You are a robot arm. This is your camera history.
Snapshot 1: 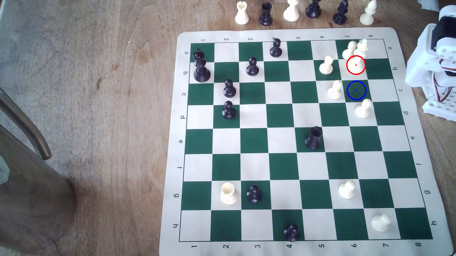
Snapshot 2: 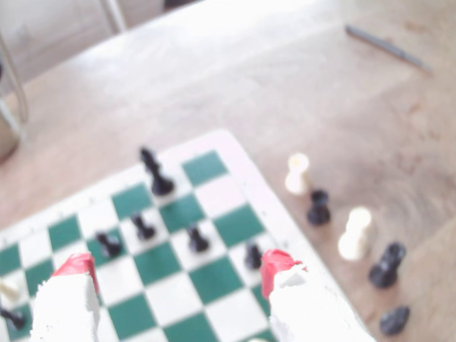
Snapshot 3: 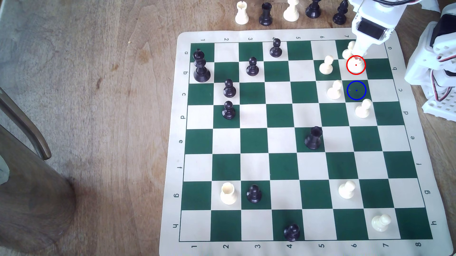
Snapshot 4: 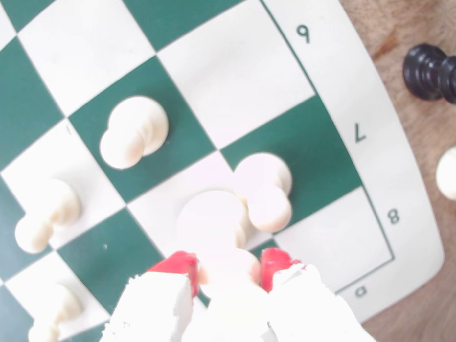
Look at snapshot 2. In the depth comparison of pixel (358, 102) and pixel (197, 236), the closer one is pixel (197, 236).
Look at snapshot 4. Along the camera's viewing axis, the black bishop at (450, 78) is 10.3 cm out.
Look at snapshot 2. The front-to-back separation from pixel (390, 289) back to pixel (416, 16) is 18.9 cm.
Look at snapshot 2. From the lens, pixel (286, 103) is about 39.3 cm away.
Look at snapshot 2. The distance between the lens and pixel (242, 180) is 34.9 cm.
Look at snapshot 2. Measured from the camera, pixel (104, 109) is 42.9 cm away.
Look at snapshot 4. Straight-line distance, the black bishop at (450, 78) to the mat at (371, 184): 5.2 cm.
